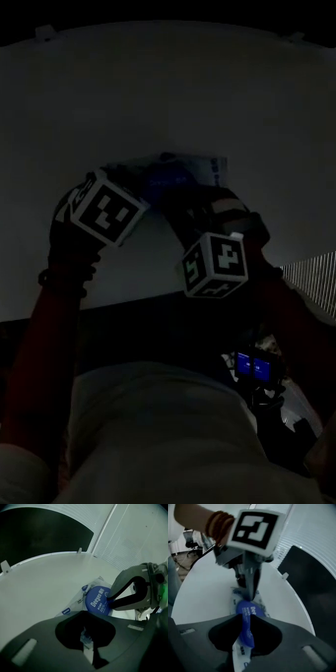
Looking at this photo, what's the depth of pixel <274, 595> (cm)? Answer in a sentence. In this image, the depth of pixel <274, 595> is roughly 25.0cm.
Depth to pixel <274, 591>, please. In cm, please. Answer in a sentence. In camera coordinates, pixel <274, 591> has a depth of 26.7cm.
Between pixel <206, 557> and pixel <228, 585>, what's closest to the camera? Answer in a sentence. Of pixel <206, 557> and pixel <228, 585>, the one in front from the camera's view is pixel <228, 585>.
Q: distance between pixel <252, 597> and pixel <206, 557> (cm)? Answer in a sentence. As the crow flies, pixel <252, 597> to pixel <206, 557> is 43.4cm.
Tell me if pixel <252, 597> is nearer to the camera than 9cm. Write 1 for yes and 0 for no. 0
